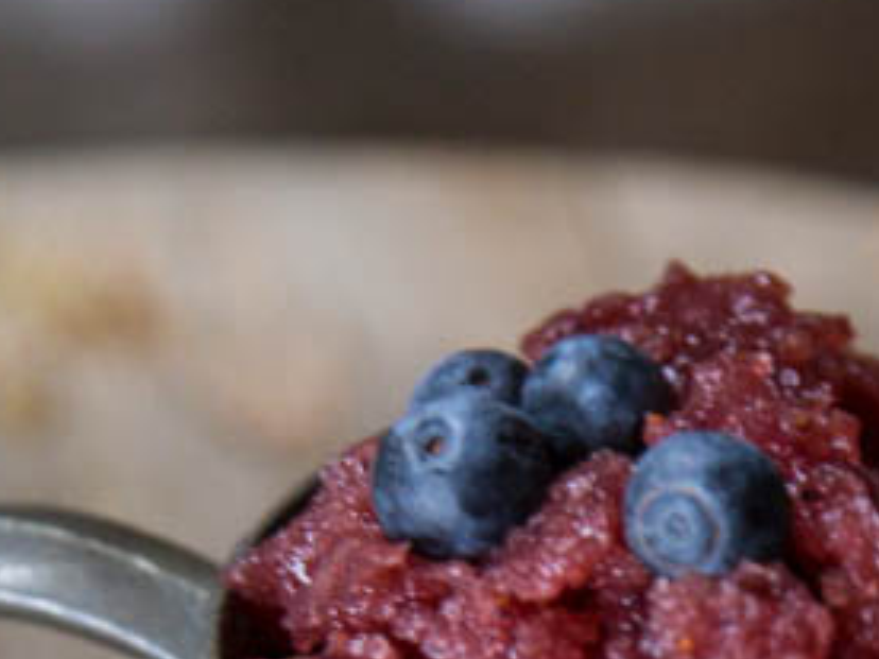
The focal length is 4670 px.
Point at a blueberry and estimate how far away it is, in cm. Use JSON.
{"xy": [460, 475], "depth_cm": 41.7}
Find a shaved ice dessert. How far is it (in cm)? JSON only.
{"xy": [654, 612], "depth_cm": 40.8}
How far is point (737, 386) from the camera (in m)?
0.43
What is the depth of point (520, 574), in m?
0.42
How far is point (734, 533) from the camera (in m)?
0.41
